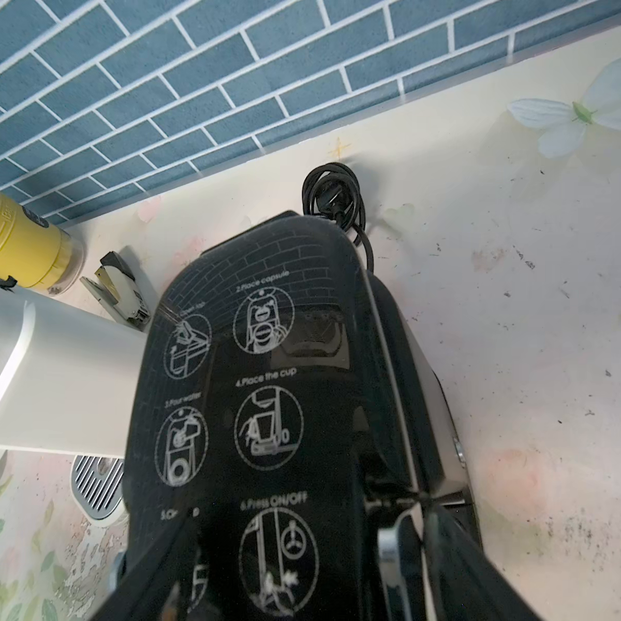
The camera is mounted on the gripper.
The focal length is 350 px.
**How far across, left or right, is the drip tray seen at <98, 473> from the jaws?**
24.2 cm to the left

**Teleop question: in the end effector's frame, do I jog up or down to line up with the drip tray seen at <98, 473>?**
down

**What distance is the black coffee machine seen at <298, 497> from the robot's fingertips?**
1.3 cm

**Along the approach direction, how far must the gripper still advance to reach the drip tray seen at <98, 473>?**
23.0 cm

